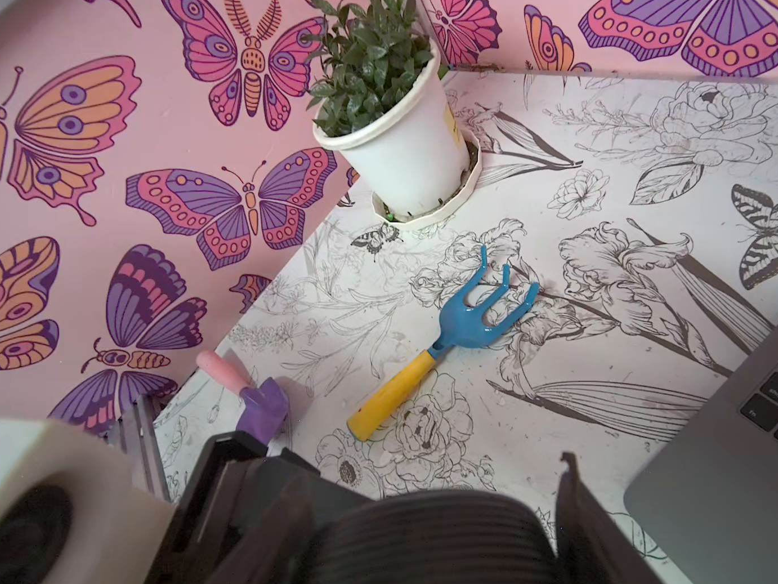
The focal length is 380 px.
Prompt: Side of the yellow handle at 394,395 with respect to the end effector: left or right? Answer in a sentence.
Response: To grasp the yellow handle at 394,395, the jaws have to slide left.

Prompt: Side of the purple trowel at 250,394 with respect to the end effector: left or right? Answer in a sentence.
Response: To grasp the purple trowel at 250,394, the jaws have to slide left.

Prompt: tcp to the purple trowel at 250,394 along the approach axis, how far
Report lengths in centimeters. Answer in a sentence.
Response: In the pointing direction, the distance still to close between the jaws and the purple trowel at 250,394 is 29 cm.

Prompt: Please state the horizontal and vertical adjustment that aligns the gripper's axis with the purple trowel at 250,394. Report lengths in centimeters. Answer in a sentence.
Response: To line the gripper up with the purple trowel at 250,394 in its own frame, it should move 23 cm left and 23 cm down.

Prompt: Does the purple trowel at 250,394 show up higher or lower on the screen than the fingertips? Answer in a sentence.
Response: The purple trowel at 250,394 is higher in the 2D image.

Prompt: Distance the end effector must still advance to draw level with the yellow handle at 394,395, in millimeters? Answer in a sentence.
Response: The approach depth from the fingertips to the yellow handle at 394,395 is about 217 mm.

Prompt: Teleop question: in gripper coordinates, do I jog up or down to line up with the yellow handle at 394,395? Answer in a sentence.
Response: In gripper coordinates, pointing straight at the yellow handle at 394,395 requires the gripper to move down.

